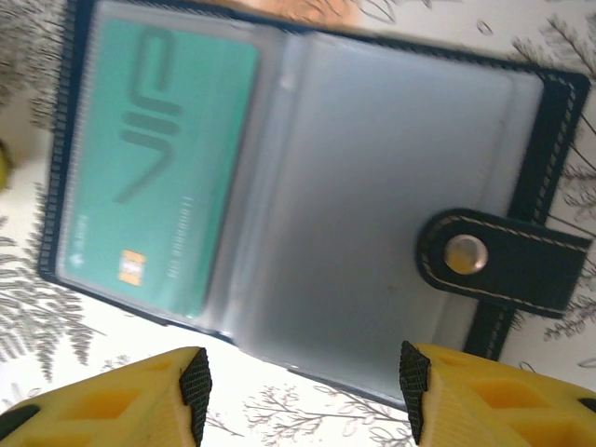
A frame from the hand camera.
Input: Going by the picture, should the teal-green credit card at (166, 92) be shifted left or right to make it more off-centre?
Output: left
Input: If I push the teal-green credit card at (166, 92) from its left side, will it move toward the centre or away from the centre of the photo?
Output: toward the centre
